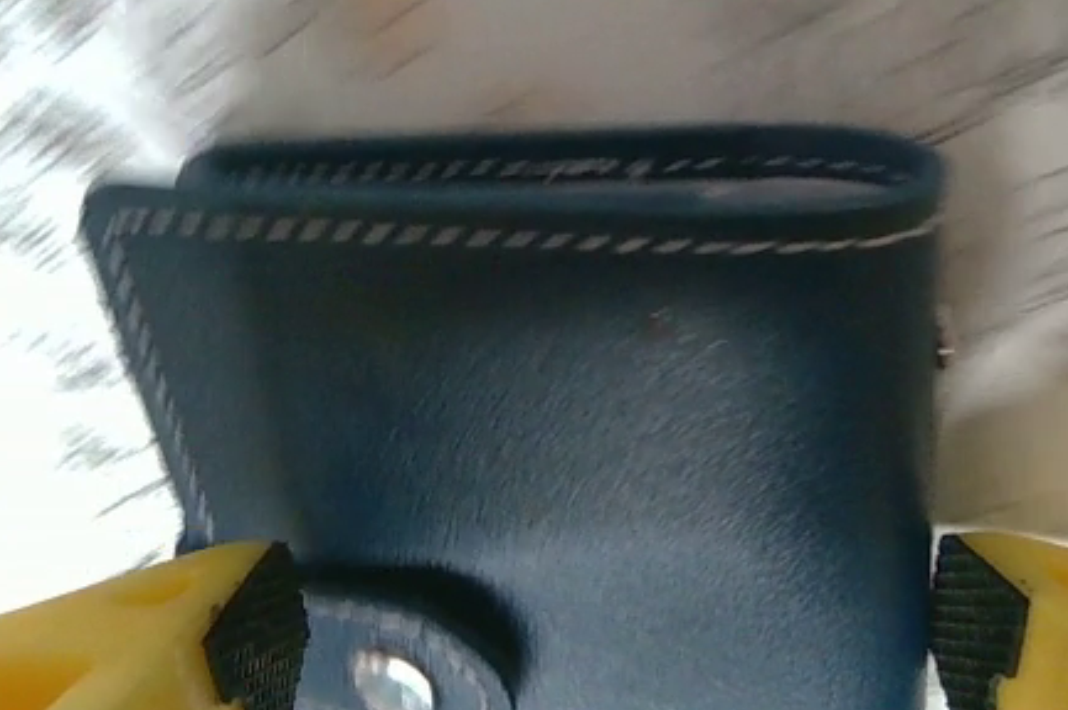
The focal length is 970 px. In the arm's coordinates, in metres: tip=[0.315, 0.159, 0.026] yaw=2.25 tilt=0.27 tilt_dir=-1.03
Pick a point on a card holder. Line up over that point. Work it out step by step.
Card holder: pixel (575, 437)
Where the gripper would land: (618, 580)
Offset right in the image ≈ -0.005 m
Offset up in the image ≈ 0.017 m
Image right, in the arm's axes = (cos(yaw), sin(yaw)) = (cos(2.25), sin(2.25)) = (-0.628, 0.778)
Image up, in the arm's axes = (-sin(yaw), cos(yaw)) = (-0.778, -0.628)
Move = offset right · image right + offset up · image up = -0.005 · (-0.628, 0.778) + 0.017 · (-0.778, -0.628) = (-0.010, -0.015) m
New position = tip + move = (0.315, 0.159) + (-0.010, -0.015) = (0.305, 0.144) m
Length of the move = √((-0.010)² + (-0.015)²) = 0.018 m
Lined up to begin with (within 0.02 m)? 0.018 < 0.02, so yes
